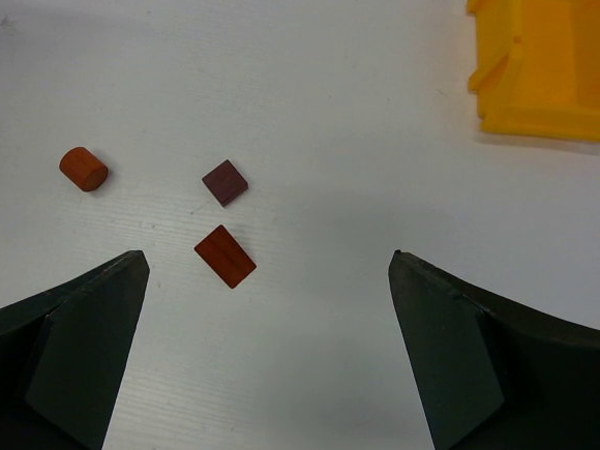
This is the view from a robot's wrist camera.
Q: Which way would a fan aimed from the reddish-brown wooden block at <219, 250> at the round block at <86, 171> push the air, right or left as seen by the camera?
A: Left.
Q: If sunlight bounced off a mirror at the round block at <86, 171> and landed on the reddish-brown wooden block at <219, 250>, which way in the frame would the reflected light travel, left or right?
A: Right.
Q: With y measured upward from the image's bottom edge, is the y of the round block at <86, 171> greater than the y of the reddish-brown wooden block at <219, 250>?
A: Yes.
